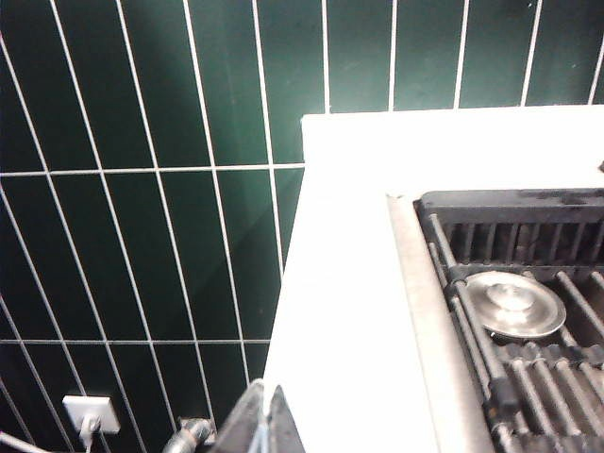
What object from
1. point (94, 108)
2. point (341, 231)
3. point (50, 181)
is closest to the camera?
point (341, 231)

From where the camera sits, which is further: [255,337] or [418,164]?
[255,337]

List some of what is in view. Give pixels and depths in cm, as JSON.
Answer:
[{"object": "white speckled countertop", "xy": [349, 312], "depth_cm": 28.2}, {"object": "dark green wall tiles", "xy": [142, 237], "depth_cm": 63.1}, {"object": "round silver drain cover", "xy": [514, 302], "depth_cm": 36.1}, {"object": "white wall socket", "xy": [91, 411], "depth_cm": 81.1}, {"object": "dark rack bars", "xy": [528, 378], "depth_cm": 31.3}]

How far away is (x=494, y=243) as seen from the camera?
0.421m

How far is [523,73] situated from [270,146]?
313mm

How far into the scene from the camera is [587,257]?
0.418 m

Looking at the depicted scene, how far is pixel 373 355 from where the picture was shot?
24.8cm

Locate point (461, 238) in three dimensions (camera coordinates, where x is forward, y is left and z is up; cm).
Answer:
(41.9, -14.7, -1.0)

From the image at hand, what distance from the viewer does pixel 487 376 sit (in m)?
0.242

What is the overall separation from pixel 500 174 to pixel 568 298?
0.157 m

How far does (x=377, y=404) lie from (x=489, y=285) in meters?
0.214

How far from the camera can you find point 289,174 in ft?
1.872

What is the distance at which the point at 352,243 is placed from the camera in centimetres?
36.2

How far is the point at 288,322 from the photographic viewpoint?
0.911 feet

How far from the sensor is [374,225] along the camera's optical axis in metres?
0.388

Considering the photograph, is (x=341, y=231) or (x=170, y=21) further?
(x=170, y=21)

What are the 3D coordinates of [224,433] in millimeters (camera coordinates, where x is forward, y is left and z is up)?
(80, 16, -38)

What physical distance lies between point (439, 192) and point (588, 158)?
21.9 cm
